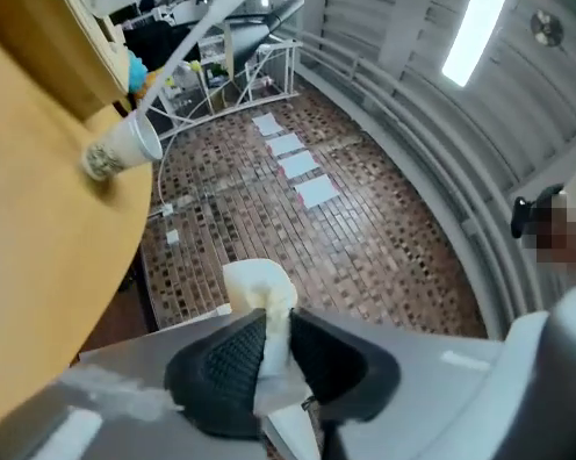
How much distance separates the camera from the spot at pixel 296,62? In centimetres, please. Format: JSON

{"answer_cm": 228.9}

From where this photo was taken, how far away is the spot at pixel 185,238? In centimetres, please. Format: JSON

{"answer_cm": 114.5}

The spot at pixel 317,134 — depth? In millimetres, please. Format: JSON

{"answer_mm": 1588}

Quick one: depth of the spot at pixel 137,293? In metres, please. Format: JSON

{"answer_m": 0.962}

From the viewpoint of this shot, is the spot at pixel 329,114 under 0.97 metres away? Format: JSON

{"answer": false}

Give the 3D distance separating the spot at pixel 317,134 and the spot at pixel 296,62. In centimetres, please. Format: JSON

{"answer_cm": 204.3}

